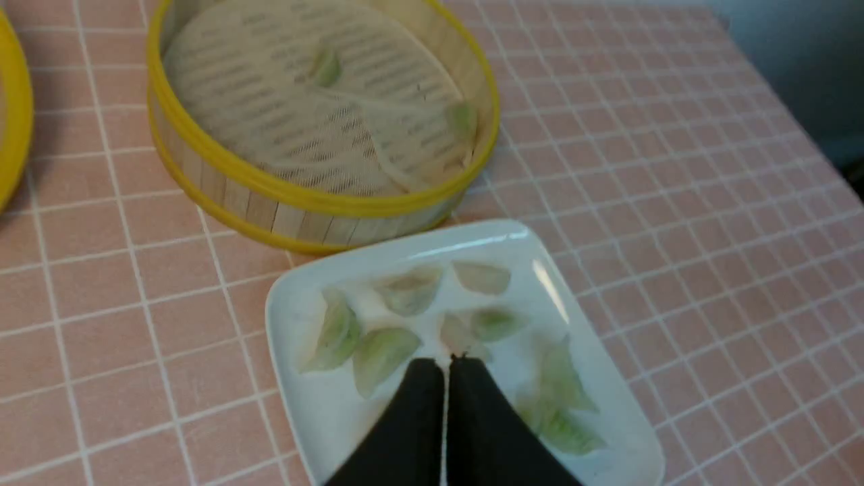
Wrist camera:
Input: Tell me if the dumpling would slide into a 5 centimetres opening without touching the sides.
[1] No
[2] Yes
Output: 2
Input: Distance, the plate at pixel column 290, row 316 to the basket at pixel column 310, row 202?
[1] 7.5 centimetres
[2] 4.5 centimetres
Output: 1
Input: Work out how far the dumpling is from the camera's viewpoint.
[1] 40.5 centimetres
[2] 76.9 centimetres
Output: 1
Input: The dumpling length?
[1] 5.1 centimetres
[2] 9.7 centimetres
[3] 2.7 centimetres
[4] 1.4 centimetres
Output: 1
